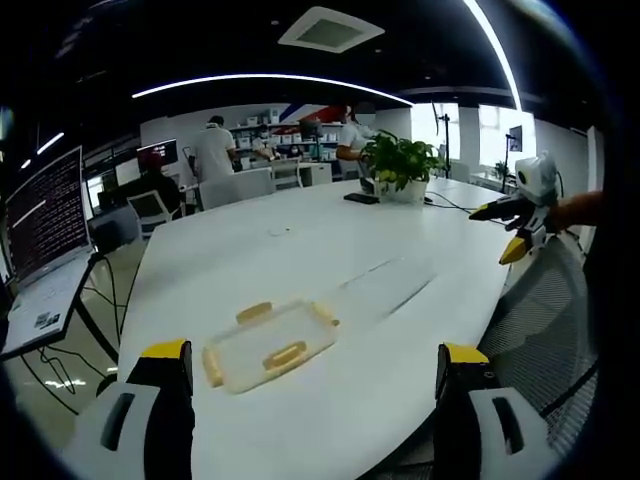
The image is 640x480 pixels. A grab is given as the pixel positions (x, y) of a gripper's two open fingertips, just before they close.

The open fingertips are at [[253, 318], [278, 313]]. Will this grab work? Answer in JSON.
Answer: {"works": false, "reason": "finger_hits_object"}

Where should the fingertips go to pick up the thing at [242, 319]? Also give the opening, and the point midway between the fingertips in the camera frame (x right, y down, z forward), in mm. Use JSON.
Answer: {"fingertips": [[234, 328], [278, 311]], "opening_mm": 77, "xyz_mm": [-94, 112, 308]}

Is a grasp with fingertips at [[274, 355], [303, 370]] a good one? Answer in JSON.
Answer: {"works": true}

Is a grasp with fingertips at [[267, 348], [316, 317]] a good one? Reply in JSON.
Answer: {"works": false, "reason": "misses"}

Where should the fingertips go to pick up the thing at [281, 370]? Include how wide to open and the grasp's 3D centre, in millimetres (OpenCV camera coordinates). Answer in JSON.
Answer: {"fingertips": [[256, 378], [316, 346]], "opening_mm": 89, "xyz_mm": [-37, 144, 237]}

